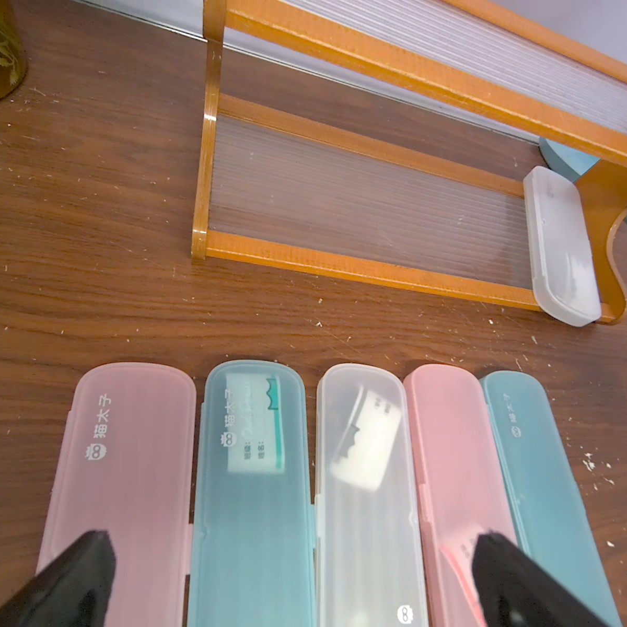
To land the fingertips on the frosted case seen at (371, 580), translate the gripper 4.4 cm to the right, 14.7 cm down and 7.7 cm forward.
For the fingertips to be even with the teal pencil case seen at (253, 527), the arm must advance 8.6 cm.
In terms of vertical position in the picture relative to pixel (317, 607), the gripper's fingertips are further up.
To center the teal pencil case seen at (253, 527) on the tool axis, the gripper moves 3.2 cm to the left and 11.0 cm down.
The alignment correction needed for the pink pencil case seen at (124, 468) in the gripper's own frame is 10.9 cm to the left and 7.3 cm down.
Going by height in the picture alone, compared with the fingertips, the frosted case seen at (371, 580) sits lower.
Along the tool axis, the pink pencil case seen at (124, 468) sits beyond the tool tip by 9.5 cm.
